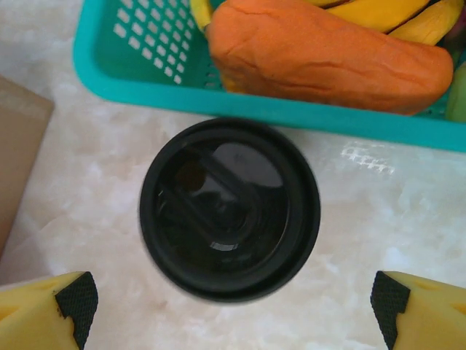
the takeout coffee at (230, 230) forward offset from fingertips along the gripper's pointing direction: 33 mm.
